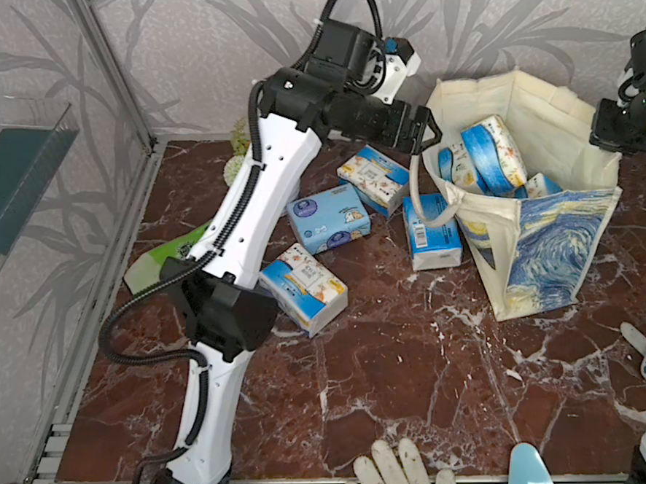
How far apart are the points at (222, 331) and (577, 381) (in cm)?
60.5
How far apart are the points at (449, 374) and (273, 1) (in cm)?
74.2
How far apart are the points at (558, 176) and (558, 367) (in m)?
0.344
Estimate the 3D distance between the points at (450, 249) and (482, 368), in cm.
20.8
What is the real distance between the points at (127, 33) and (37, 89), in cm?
22.6
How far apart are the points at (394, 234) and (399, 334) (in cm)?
21.1
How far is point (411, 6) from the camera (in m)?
1.027
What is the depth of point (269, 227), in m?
0.572
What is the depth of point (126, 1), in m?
1.006
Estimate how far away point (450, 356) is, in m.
0.907
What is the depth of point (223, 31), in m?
1.058
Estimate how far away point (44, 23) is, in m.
0.915
